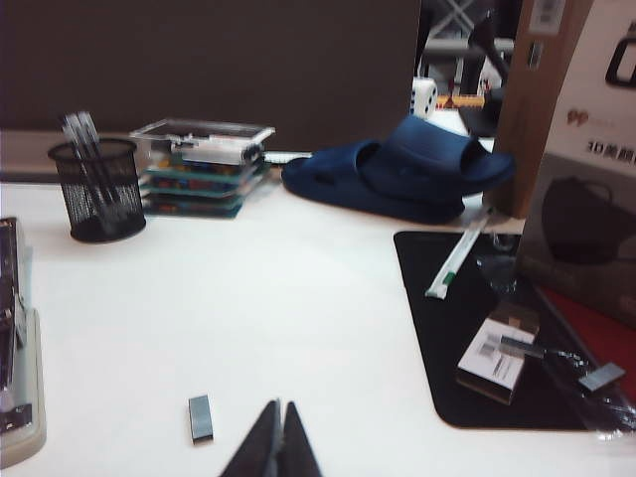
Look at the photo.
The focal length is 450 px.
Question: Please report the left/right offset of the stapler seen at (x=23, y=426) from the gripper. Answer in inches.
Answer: 7.0 inches left

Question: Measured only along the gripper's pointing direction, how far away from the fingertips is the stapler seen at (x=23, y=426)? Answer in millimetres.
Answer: approximately 110 millimetres

